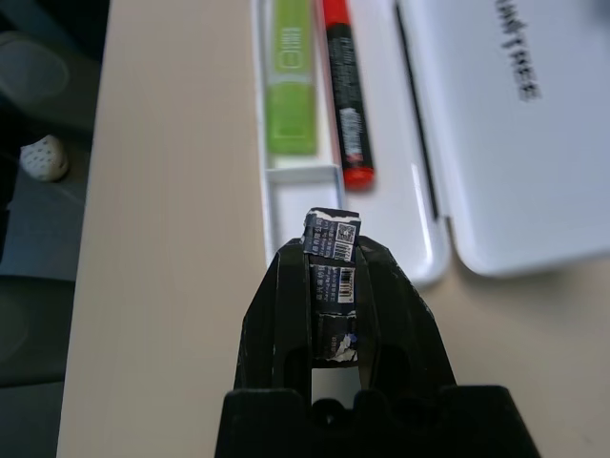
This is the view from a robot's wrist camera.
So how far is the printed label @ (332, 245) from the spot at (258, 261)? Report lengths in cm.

8.4 centimetres

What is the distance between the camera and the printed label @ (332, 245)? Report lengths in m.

0.111 metres

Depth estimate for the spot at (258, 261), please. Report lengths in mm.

189 millimetres

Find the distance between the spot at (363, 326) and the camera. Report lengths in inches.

3.8 inches

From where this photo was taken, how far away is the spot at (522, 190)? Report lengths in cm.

15.2 centimetres

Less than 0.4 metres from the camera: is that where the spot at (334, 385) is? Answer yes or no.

yes

